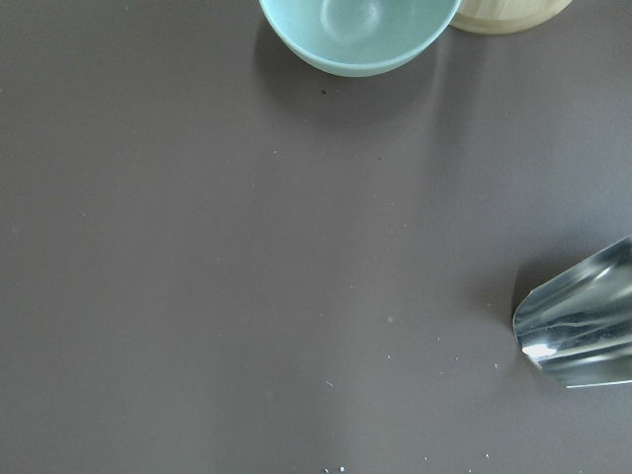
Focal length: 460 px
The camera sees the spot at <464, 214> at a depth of three hundred thirty-four millimetres.
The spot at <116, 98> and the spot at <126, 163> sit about fifty-two millimetres from each other.
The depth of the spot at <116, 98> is three hundred fifty-three millimetres.
